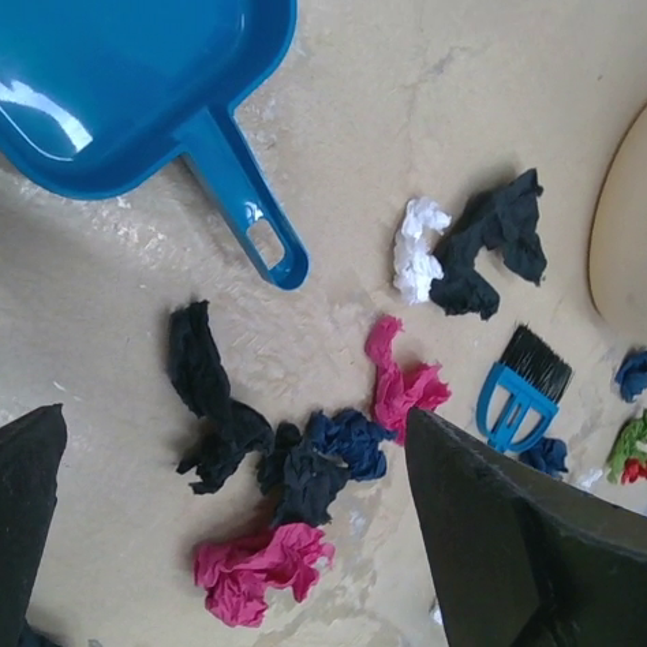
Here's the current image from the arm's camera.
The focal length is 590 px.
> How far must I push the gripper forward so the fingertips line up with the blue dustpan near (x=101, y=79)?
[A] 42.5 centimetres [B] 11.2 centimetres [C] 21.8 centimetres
B
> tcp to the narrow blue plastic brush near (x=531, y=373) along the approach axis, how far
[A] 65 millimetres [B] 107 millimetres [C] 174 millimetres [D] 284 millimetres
C
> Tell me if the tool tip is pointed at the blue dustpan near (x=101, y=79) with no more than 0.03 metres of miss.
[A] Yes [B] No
B
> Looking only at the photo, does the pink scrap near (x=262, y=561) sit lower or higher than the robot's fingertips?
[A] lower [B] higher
A
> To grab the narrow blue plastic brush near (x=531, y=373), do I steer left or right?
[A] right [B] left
A
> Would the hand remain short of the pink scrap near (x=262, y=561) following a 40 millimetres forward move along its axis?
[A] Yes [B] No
B
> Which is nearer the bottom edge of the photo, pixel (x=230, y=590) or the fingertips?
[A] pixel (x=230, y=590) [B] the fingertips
A
